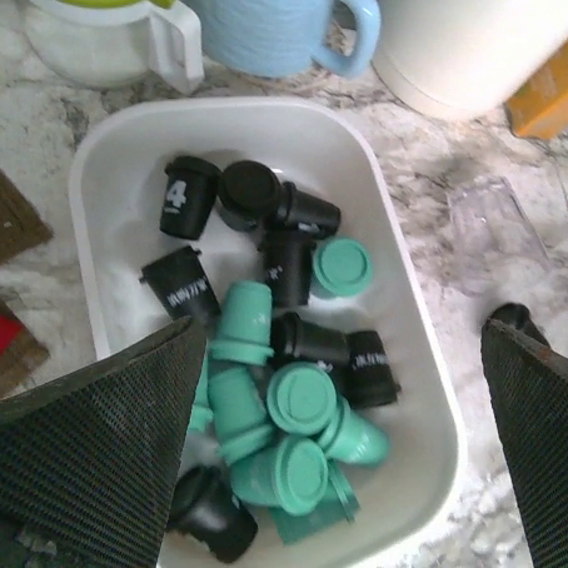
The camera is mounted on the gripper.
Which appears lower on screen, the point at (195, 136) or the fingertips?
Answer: the fingertips
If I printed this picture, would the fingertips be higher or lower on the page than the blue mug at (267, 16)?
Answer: lower
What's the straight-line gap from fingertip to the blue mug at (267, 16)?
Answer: 0.231 metres
